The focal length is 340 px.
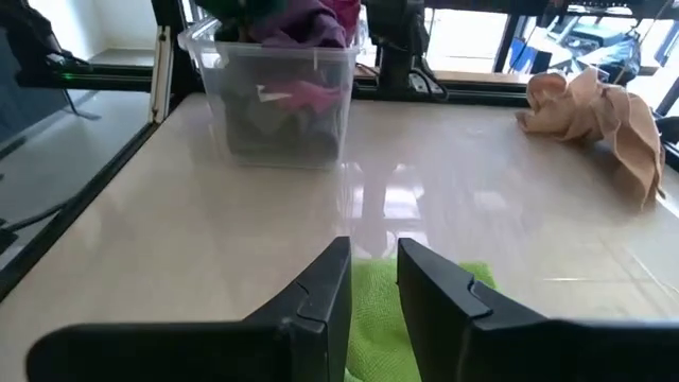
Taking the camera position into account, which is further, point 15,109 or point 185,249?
point 15,109

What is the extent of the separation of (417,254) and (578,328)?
5.5 centimetres

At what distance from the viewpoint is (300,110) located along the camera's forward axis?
1.223 feet

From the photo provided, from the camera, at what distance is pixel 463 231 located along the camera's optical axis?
354 millimetres

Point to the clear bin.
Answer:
[278,101]

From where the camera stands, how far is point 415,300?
0.087 meters

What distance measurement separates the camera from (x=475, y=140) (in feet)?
1.658

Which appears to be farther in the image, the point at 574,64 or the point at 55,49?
the point at 574,64

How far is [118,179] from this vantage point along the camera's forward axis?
0.390 metres

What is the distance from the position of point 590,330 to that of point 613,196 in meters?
0.485

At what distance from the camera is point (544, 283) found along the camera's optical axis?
0.306 meters

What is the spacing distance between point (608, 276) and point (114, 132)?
243.6 centimetres

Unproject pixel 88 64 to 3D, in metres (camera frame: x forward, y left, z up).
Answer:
(0.597, 0.451, 0.225)

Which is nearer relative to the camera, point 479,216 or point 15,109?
point 479,216

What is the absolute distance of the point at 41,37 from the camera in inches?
21.09

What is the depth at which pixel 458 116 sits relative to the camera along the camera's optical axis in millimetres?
567

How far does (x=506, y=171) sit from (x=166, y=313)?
1.351ft

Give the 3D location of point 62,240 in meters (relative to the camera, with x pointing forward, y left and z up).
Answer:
(0.316, 0.263, -0.045)
